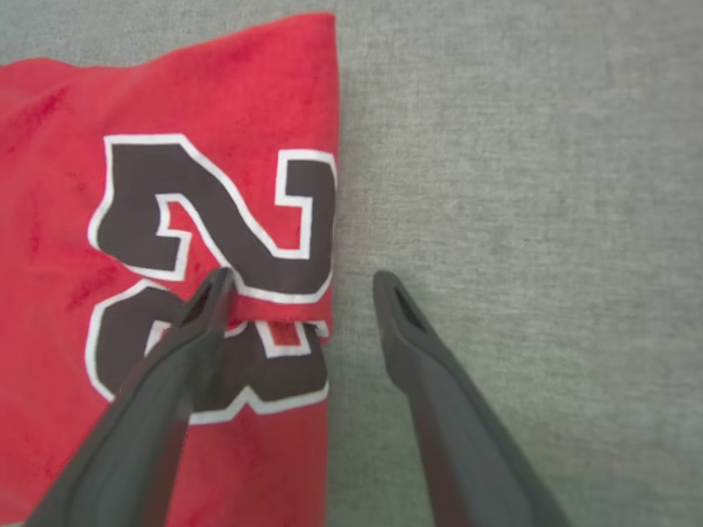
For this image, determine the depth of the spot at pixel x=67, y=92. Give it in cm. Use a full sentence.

Seen from the camera, the spot at pixel x=67, y=92 lies at a depth of 10.5 cm.

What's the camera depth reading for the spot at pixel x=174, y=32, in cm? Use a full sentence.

Relative to the camera, the spot at pixel x=174, y=32 sits at a depth of 13.5 cm.

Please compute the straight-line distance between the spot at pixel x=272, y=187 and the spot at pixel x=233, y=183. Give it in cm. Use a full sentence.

A straight line from the spot at pixel x=272, y=187 to the spot at pixel x=233, y=183 would be 1.1 cm long.

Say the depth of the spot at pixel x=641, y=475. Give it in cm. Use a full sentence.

From the lens, the spot at pixel x=641, y=475 is about 10.1 cm away.

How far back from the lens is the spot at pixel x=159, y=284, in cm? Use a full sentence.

From where the picture was taken, the spot at pixel x=159, y=284 is about 9.8 cm away.

